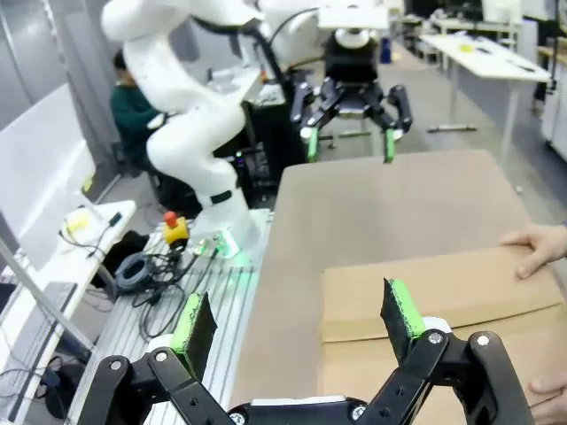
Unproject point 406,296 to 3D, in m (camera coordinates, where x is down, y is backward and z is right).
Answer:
(0.030, -0.122, 0.049)

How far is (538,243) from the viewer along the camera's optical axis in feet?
1.242

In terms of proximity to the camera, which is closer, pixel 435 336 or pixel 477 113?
pixel 435 336

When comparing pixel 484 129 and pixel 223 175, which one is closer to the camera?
pixel 223 175

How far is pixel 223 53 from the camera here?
5.000 metres

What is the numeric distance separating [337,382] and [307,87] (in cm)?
35.9

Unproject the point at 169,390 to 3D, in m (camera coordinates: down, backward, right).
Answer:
(0.049, -0.081, -0.033)

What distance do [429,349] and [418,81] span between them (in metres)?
4.401

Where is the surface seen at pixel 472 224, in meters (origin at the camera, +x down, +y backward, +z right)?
(0.005, -0.597, 0.395)

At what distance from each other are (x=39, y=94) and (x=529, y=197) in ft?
13.190

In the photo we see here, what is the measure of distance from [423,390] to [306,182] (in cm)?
77.8

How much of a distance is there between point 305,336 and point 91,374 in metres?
0.586

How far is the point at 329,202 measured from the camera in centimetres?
75.7

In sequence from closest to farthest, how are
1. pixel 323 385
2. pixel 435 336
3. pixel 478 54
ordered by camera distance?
pixel 435 336
pixel 323 385
pixel 478 54

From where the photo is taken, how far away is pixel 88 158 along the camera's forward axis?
104.0 cm

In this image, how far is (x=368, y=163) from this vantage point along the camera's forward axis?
0.852 meters

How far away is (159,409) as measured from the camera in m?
0.579

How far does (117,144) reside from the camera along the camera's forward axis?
3.075 metres

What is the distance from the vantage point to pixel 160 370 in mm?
89

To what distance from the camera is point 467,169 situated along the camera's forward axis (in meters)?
0.742

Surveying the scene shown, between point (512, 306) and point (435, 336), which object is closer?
point (435, 336)

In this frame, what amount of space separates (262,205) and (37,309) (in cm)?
161.1

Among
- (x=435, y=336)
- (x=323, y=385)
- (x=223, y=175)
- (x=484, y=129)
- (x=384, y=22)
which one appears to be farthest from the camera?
(x=484, y=129)
